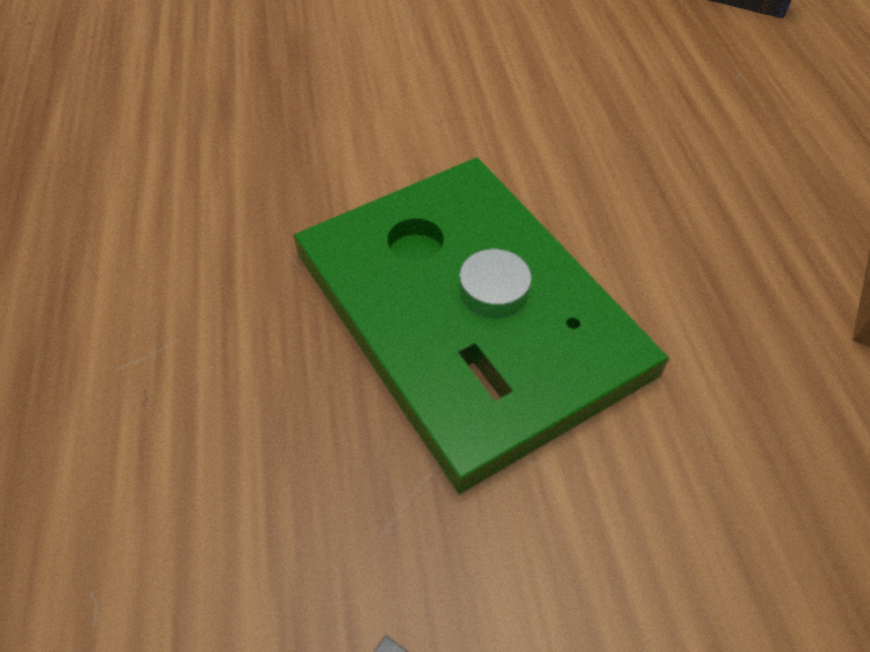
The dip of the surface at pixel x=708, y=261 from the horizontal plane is 0°.
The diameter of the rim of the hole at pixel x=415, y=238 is 2 cm.
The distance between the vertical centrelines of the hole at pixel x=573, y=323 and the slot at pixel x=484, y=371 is 3 cm.
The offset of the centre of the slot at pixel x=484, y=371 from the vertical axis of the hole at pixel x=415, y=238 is 6 cm.
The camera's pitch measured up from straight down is 36°.
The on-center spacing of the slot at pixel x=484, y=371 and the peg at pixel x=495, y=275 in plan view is 3 cm.
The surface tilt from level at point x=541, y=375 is 0°.
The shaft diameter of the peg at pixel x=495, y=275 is 2 cm.
